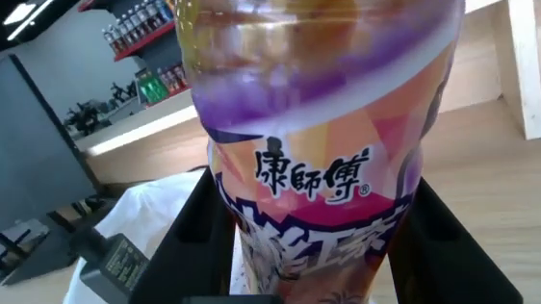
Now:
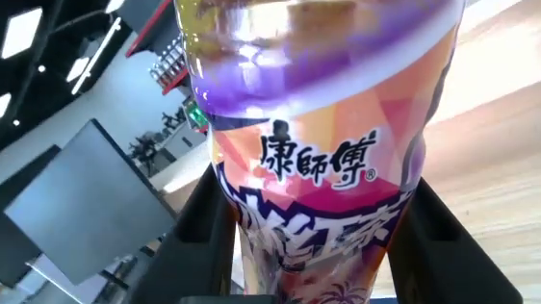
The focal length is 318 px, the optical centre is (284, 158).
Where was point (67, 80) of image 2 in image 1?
[4, 23]
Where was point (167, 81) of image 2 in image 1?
[122, 47]
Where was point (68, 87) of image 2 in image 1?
[5, 31]
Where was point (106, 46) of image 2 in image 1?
out of view
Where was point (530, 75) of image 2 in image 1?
[469, 97]
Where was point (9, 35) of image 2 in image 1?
out of view
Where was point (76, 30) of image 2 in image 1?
out of view
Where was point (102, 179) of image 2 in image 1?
[15, 130]
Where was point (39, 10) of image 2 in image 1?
out of view
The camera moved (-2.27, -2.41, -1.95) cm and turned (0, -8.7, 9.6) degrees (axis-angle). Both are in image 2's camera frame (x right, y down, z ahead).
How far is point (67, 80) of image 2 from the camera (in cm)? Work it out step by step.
Match in image 1: (4, 23)
Lens distortion: small
Without the rotation = (4, 23) rotated by (0, 8.7, -9.6) degrees = (64, 78)
Parallax in x = 64 - 67 = -3 px, too small to triangulate
Estimated depth ≈ 402.0 cm
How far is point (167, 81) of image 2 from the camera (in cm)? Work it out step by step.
Match in image 1: (122, 47)
Lens distortion: small
Without the rotation = (122, 47) rotated by (0, 8.7, -9.6) degrees = (164, 77)
Parallax in y = 77 - 81 = -4 px, too small to triangulate
Estimated depth ≈ 212.6 cm
